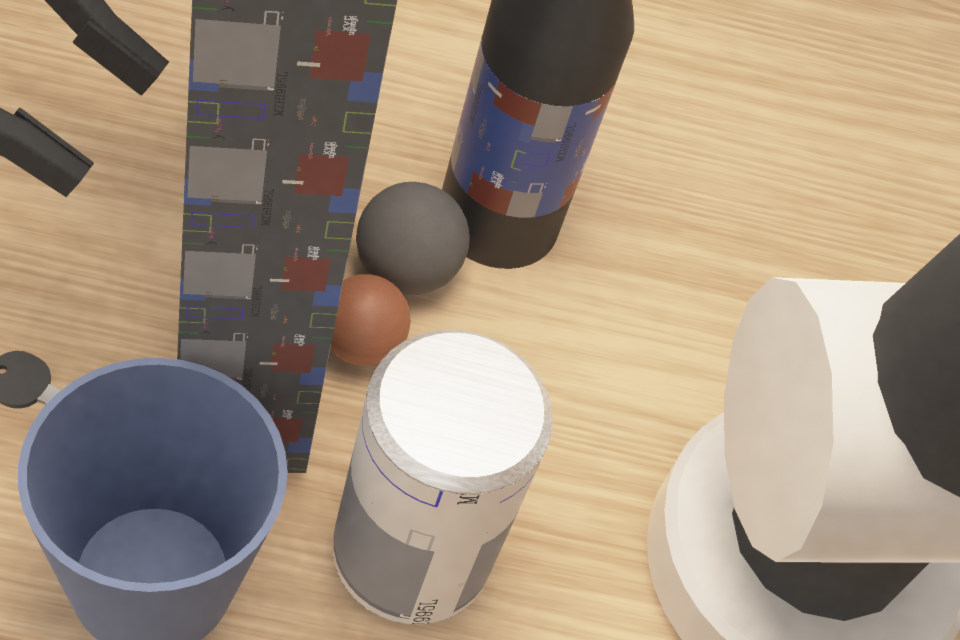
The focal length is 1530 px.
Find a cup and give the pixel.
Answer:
(152, 495)

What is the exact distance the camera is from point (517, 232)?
2.286ft

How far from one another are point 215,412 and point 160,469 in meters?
0.05

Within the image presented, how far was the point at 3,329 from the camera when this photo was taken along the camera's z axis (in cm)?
65.2

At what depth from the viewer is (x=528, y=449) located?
1.719 ft

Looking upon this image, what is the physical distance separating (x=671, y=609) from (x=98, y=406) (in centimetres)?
24.4

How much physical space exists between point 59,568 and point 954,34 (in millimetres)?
601

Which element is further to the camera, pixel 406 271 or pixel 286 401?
pixel 406 271

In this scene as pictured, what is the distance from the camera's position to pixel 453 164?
69.3cm

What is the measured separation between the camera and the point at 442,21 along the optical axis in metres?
0.80

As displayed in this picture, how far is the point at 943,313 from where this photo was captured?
460mm

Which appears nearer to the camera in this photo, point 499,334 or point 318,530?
point 318,530

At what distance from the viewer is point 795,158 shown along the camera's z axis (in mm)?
795

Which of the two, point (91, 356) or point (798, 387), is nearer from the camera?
point (798, 387)

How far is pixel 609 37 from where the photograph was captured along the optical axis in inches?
23.86

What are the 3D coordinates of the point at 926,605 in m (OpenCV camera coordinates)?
(0.181, 0.116, 0.620)

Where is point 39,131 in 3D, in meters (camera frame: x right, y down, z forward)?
(-0.166, -0.071, 0.576)

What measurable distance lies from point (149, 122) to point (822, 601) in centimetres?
38.0

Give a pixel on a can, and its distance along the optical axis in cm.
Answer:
[438, 473], 51.3 cm
